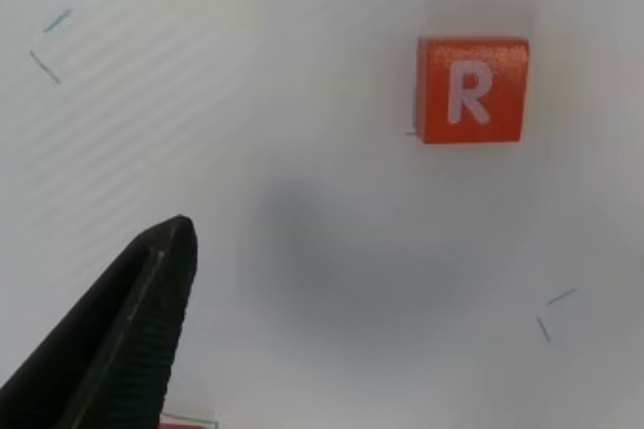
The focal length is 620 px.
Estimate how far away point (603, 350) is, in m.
0.235
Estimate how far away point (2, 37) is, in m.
0.168
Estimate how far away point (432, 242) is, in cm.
20.8
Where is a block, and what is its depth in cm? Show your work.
Location: (472, 67)
Edges: (419, 89), (525, 92)
Apparent span = sqrt((525 - 419)**2 + (92 - 89)**2) = 106 px
Real span ~ 3.0 cm
Distance from the camera = focal length * real span / apparent span = 620 * 3.0 / 106 = 17.5 cm
